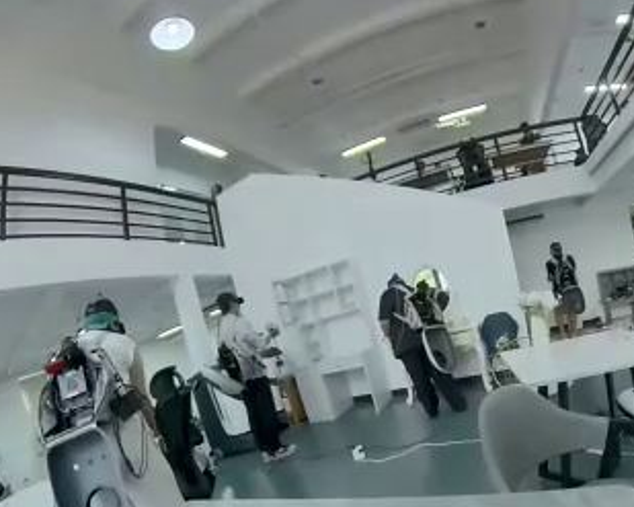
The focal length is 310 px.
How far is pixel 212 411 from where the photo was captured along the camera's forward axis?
11.085ft

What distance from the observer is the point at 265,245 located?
15.675 feet

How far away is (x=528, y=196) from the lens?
454.1cm

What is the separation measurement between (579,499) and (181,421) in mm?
2124

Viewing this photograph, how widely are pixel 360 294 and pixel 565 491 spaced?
12.238ft

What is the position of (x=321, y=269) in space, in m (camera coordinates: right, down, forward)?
(0.050, 0.213, 4.287)

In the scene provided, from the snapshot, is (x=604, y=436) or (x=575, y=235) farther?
(x=575, y=235)

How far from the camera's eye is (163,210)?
505.8 cm

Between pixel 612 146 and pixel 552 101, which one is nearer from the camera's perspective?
pixel 612 146

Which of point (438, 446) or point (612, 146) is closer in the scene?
point (438, 446)

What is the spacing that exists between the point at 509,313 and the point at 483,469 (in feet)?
7.224

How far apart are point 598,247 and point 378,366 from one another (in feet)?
15.951

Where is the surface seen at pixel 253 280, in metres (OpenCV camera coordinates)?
(-0.945, 0.371, 4.826)

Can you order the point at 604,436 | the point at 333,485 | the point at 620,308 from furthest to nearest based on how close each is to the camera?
the point at 620,308, the point at 333,485, the point at 604,436

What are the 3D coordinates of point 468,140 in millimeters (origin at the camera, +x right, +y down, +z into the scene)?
(2589, -2224, 5386)

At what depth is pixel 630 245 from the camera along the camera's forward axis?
13.536ft

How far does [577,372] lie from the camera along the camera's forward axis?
706mm

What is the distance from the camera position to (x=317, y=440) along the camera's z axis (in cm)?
300.2

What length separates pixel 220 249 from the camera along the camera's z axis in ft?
16.713

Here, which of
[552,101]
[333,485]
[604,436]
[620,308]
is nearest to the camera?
[604,436]

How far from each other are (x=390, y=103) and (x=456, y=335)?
6319 millimetres

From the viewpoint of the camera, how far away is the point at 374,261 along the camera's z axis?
156.28 inches

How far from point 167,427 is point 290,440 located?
79.79 inches
